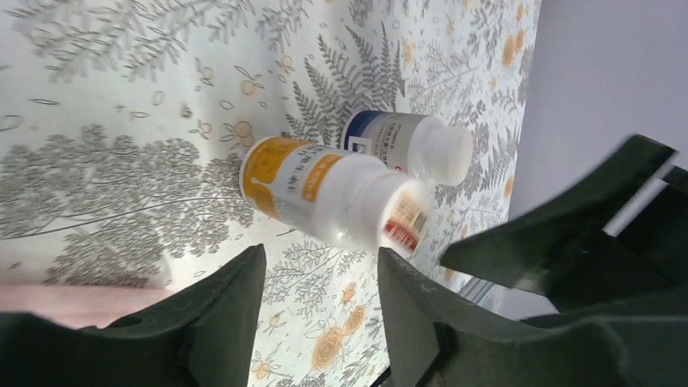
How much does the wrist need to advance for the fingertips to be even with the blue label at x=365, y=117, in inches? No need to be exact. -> It's 6 in.
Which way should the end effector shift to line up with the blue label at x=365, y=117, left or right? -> Right.
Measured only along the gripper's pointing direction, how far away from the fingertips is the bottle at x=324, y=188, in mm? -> Approx. 41 mm.
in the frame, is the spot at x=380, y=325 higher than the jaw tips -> No.
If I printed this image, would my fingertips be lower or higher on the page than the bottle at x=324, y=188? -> The fingertips are lower in the image.
